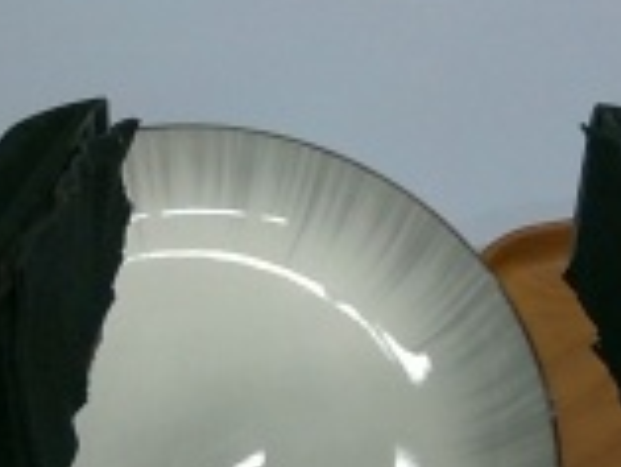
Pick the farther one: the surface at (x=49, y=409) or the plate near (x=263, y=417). the plate near (x=263, y=417)
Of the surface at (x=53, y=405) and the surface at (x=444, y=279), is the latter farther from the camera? yes
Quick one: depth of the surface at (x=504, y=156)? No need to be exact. 30 centimeters
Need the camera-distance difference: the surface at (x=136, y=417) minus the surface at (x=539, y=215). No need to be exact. -5 centimeters
